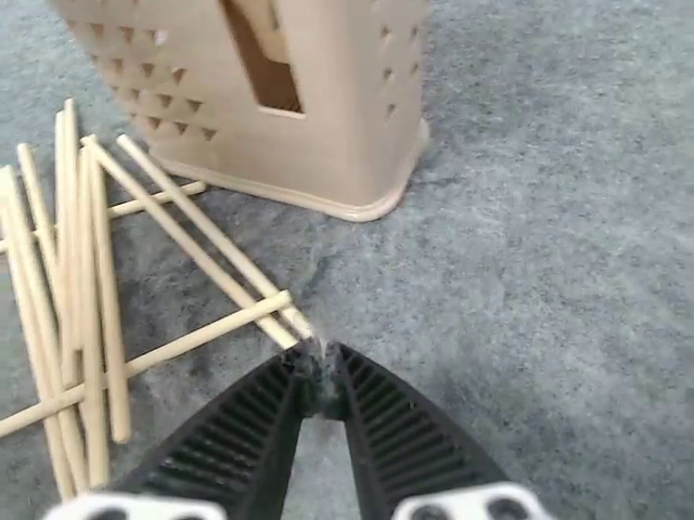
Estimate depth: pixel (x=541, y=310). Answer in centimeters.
18.9 centimetres

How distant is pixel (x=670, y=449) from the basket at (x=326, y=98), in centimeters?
16.5 centimetres

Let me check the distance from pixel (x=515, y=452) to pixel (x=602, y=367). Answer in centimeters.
4.4 centimetres

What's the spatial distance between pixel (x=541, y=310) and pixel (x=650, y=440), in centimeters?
5.5 centimetres

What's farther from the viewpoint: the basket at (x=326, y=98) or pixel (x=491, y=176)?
pixel (x=491, y=176)

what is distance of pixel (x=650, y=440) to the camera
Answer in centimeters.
15.9 centimetres

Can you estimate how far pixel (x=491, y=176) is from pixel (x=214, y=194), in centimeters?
13.8 centimetres

